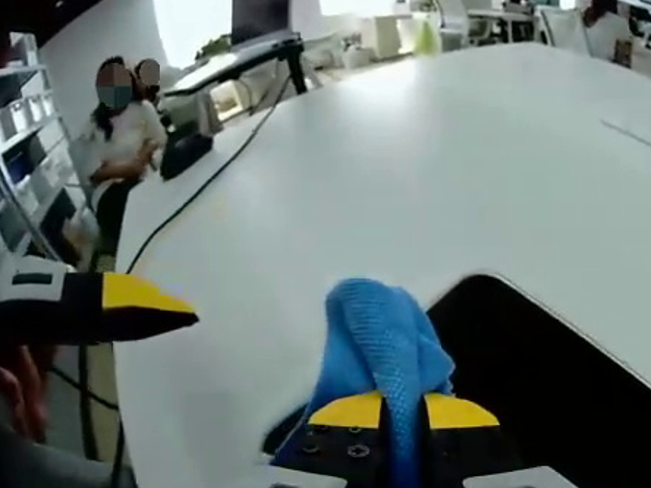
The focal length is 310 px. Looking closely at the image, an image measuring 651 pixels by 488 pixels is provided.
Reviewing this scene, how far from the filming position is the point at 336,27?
3.919 metres

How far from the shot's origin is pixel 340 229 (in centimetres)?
22.9

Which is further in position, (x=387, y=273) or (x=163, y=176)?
(x=163, y=176)

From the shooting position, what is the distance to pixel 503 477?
48mm

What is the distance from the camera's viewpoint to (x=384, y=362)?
0.338 feet

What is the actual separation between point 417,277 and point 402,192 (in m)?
0.088

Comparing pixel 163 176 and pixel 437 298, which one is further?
pixel 163 176

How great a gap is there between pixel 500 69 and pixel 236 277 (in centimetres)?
58.0

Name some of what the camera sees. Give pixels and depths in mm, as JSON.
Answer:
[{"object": "cloth", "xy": [379, 352], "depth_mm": 107}]

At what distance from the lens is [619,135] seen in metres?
0.229

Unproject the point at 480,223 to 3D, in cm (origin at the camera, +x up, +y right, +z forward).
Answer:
(1.5, 10.5, 19.4)

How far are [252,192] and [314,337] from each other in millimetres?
188

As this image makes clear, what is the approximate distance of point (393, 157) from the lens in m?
0.285

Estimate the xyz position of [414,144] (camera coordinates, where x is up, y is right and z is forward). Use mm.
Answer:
(102, 87, 294)

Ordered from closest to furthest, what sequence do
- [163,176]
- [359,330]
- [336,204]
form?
[359,330] < [336,204] < [163,176]

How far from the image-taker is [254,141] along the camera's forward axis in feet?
1.389

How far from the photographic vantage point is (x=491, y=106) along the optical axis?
1.088ft

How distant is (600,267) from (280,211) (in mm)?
250
